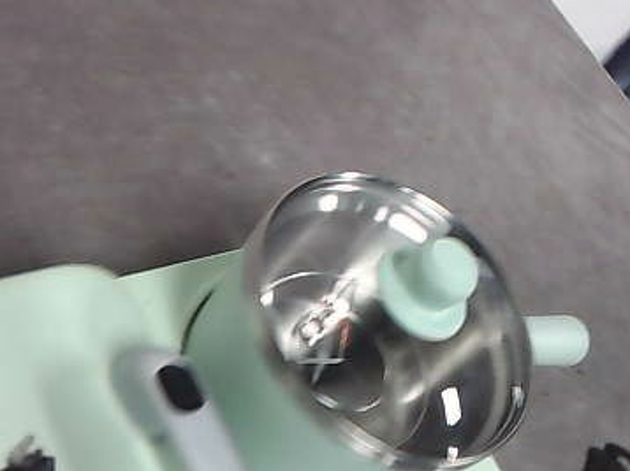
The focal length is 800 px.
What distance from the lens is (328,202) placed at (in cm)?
41.4

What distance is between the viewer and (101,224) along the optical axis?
507 millimetres

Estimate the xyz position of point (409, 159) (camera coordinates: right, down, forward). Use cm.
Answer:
(8.2, -6.7, 70.3)

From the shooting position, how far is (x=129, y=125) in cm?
56.6

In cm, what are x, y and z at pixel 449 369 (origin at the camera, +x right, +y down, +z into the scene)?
(6.7, 6.7, 39.1)

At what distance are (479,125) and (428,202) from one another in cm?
37.9

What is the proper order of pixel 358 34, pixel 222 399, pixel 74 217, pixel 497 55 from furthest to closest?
1. pixel 497 55
2. pixel 358 34
3. pixel 74 217
4. pixel 222 399

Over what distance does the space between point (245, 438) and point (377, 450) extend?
2.71 inches

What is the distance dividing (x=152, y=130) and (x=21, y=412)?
288 millimetres

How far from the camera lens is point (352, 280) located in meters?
0.421

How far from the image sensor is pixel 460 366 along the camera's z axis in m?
0.392

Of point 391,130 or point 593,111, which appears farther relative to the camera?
point 593,111

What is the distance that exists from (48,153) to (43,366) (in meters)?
0.216

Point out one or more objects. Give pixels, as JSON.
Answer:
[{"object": "steamer", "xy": [352, 371]}]

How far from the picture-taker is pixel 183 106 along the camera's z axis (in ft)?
1.980

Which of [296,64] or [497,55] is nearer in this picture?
[296,64]

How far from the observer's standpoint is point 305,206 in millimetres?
403

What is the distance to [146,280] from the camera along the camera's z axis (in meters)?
0.432
